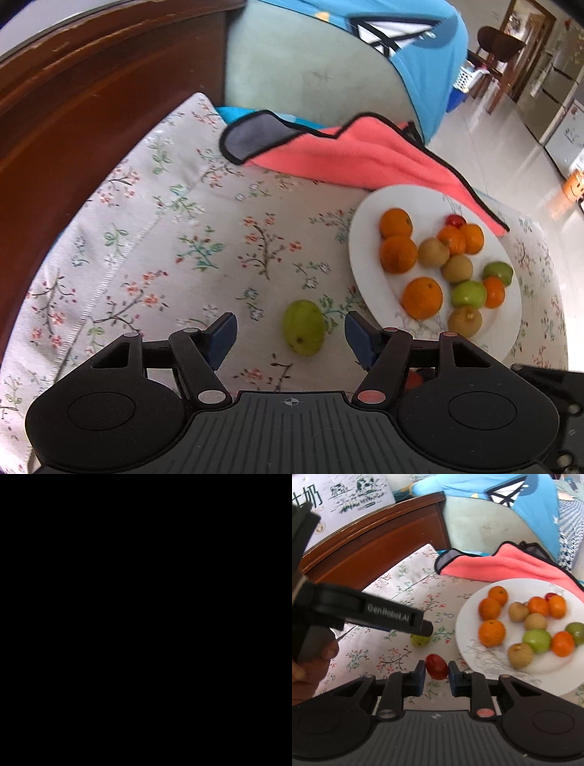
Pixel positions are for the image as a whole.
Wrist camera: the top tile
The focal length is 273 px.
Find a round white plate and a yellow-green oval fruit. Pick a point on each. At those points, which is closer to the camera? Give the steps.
Round white plate: pixel (364, 233), depth ≈ 23.1 cm
Yellow-green oval fruit: pixel (303, 327), depth ≈ 16.7 cm
Depths: 16.7 < 23.1
Closer to the camera: yellow-green oval fruit
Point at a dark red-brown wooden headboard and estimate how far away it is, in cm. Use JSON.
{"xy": [91, 95], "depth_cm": 14.3}
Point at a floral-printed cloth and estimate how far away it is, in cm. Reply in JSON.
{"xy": [204, 233], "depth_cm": 22.2}
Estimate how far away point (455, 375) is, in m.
0.062
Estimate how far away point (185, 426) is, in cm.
4.9
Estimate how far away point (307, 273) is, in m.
0.214
